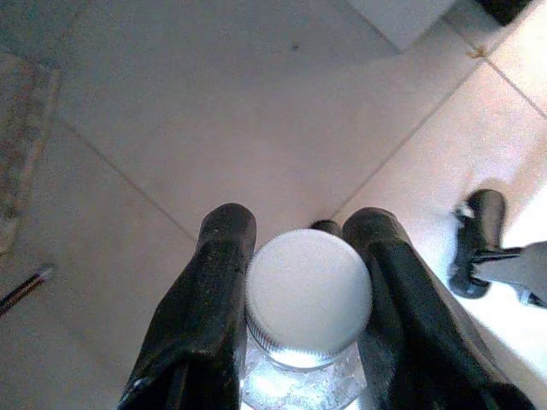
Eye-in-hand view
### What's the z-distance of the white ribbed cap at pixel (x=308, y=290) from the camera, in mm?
73 mm

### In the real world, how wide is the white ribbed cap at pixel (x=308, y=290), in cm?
2.8 cm

